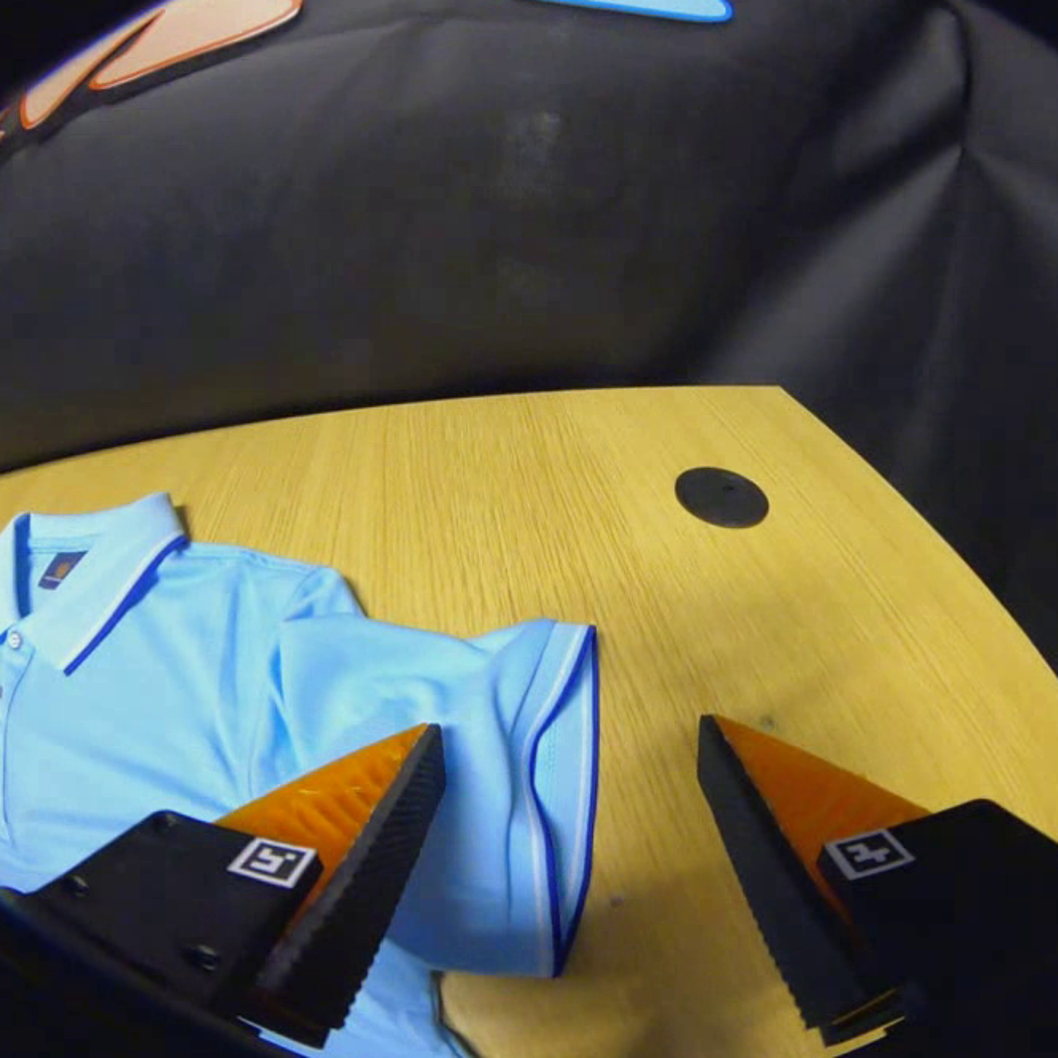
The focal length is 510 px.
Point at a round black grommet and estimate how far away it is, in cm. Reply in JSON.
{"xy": [721, 497], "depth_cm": 27.8}
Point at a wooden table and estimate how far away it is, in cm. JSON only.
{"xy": [829, 618], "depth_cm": 21.2}
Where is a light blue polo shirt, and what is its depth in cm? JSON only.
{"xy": [177, 678], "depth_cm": 15.2}
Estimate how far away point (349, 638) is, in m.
0.18
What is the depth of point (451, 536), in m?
0.24
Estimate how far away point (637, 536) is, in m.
0.25
